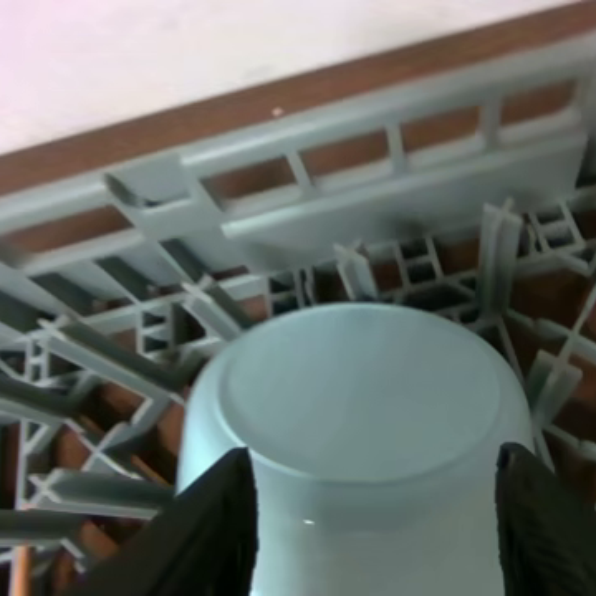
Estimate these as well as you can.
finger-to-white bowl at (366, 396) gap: 2.1 inches
